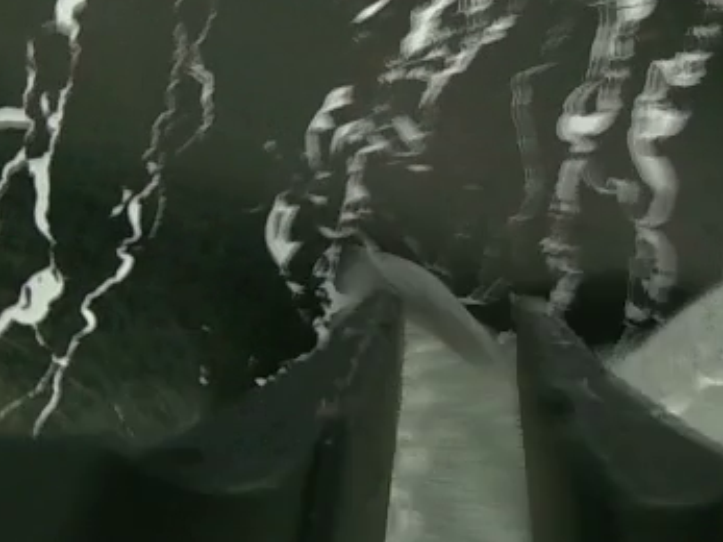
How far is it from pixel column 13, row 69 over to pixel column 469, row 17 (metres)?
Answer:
0.186 metres
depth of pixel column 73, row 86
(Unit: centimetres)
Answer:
31.0 centimetres
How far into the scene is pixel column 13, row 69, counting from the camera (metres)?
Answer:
0.304 metres
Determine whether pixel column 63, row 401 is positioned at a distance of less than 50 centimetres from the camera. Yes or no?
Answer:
yes
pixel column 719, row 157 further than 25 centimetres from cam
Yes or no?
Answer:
yes
